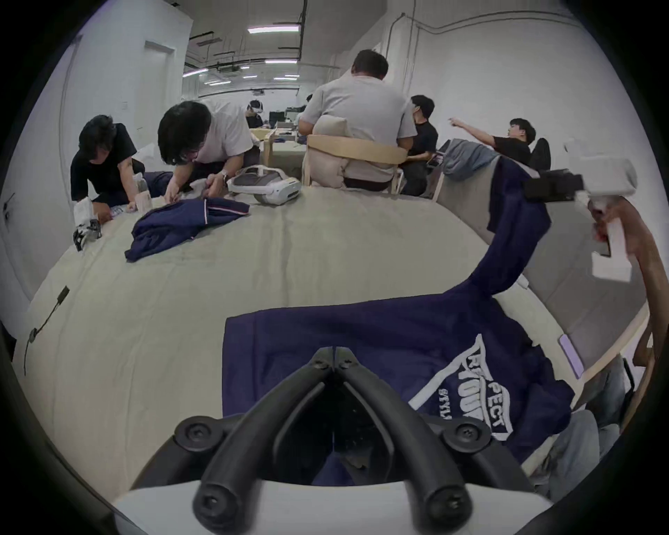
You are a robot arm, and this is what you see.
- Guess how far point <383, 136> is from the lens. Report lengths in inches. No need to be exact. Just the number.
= 31
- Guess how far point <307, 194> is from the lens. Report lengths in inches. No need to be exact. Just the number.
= 31
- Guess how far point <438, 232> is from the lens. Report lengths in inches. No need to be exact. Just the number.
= 26
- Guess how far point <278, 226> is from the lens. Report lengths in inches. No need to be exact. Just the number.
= 21
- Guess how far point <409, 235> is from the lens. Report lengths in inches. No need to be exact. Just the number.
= 24
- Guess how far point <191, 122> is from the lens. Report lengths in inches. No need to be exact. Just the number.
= 17
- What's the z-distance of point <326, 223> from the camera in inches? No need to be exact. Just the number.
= 23
